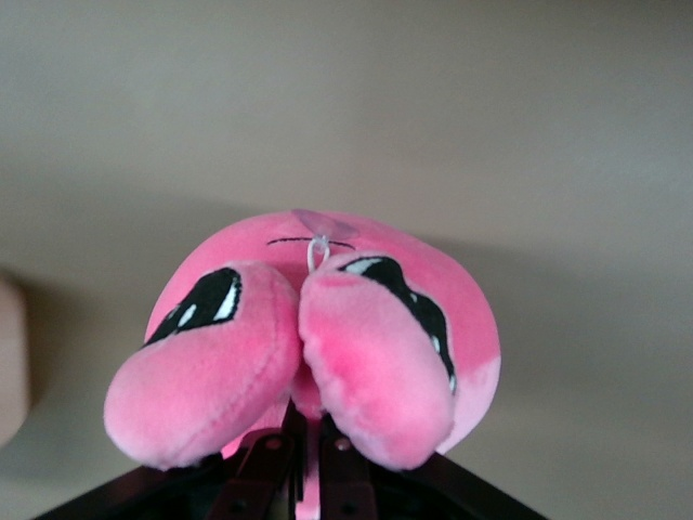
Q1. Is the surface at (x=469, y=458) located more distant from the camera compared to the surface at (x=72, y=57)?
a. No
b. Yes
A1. b. Yes

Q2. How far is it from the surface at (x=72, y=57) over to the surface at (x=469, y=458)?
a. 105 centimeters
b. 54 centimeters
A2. b. 54 centimeters

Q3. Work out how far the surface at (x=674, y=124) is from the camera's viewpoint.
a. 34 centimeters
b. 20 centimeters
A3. a. 34 centimeters

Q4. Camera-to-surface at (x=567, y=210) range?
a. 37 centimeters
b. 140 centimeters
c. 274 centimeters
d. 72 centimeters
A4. a. 37 centimeters

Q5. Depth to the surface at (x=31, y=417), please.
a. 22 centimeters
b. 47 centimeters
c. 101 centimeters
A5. b. 47 centimeters

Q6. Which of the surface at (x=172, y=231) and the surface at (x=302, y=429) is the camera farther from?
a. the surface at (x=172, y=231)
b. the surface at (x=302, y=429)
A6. a. the surface at (x=172, y=231)

